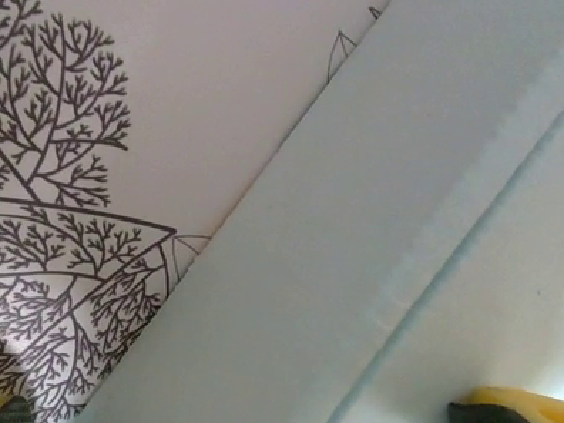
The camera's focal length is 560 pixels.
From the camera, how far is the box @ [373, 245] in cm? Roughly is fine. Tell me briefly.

It's 8 centimetres away.

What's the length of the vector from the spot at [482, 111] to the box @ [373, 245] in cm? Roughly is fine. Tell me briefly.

Straight line: 2 centimetres.

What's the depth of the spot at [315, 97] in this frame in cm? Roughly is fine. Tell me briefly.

The spot at [315, 97] sits about 10 centimetres away.

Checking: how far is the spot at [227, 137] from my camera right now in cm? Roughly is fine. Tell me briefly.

Estimated at 10 centimetres.

